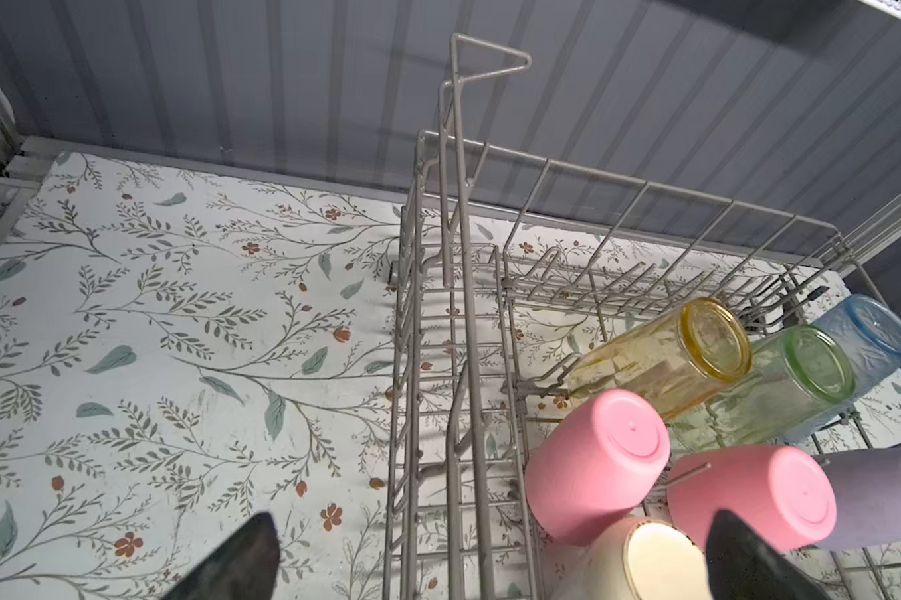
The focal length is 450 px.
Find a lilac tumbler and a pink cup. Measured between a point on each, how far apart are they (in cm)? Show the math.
Lilac tumbler: at (896, 495), depth ≈ 35.4 cm
Pink cup: at (595, 468), depth ≈ 29.2 cm
Difference in the image plane ≈ 25.8 cm
Depth difference = 35.4 - 29.2 = 6.2 cm
Total distance = sqrt(difference in the image plane^2 + depth difference^2) = sqrt(25.8^2 + 6.2^2) = 26.5 cm
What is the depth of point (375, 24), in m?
0.43
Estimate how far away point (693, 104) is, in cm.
54.2
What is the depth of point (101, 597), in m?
0.28
